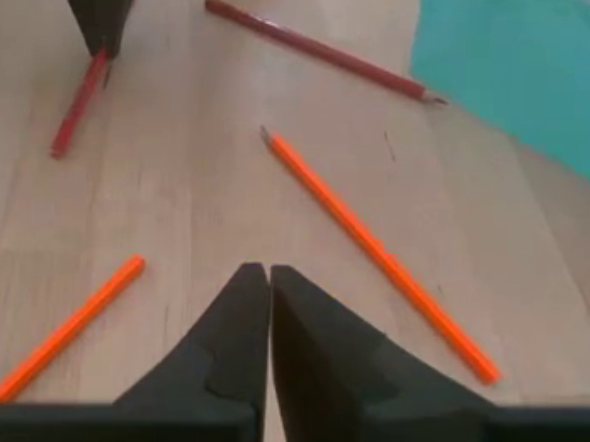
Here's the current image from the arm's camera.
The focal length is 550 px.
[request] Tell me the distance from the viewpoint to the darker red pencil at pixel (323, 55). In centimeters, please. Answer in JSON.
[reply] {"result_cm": 36.2}
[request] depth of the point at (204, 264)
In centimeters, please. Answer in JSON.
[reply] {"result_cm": 26.5}
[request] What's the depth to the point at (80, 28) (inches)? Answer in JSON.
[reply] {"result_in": 12.5}
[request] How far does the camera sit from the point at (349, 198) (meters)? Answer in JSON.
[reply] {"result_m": 0.302}
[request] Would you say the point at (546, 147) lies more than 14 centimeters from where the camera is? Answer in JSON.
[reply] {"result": true}
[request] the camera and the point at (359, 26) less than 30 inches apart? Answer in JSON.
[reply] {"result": true}
